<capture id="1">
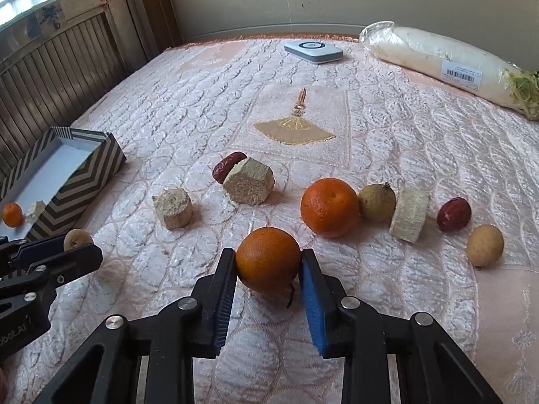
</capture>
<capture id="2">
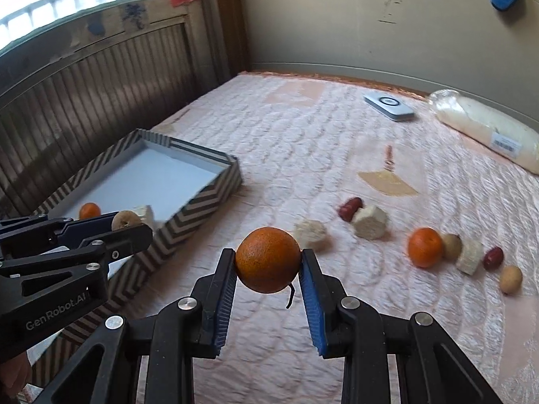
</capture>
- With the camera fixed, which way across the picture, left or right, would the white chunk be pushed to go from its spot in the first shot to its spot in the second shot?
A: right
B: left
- A: right
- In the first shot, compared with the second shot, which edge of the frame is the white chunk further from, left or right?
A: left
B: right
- B: right
